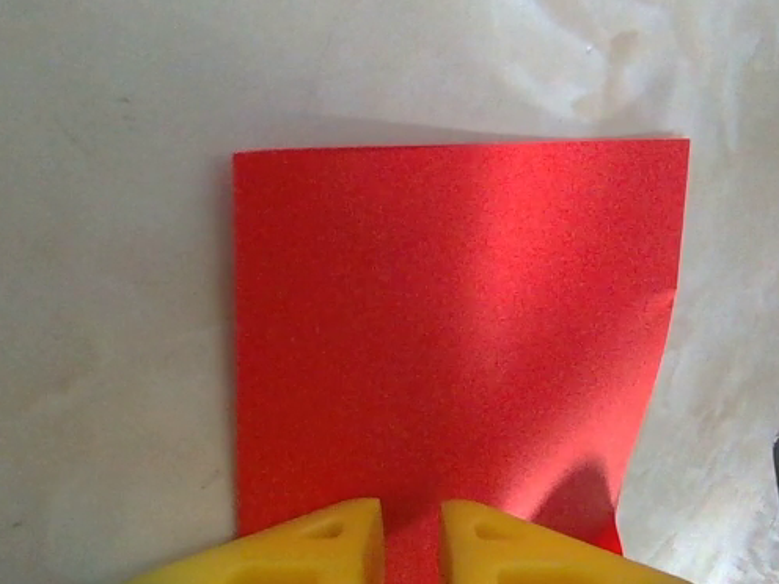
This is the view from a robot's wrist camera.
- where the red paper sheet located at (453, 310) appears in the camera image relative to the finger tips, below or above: Above
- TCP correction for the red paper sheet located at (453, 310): Right: 1 centimetre / up: 3 centimetres
